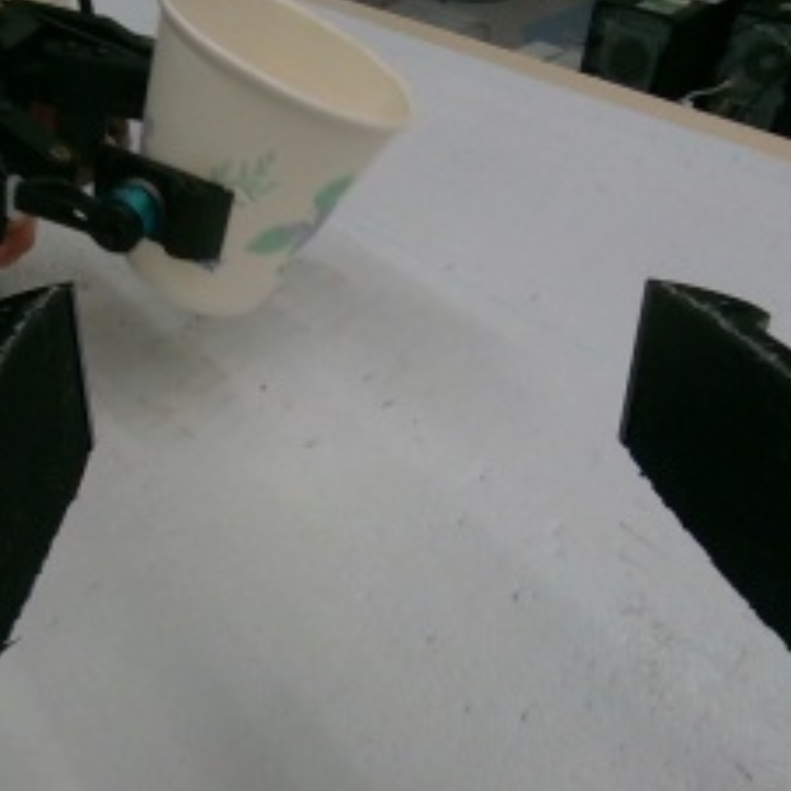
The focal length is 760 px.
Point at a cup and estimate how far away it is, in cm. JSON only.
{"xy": [278, 106], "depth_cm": 20.2}
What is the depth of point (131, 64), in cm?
26.1
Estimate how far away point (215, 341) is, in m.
0.29
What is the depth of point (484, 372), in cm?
27.7
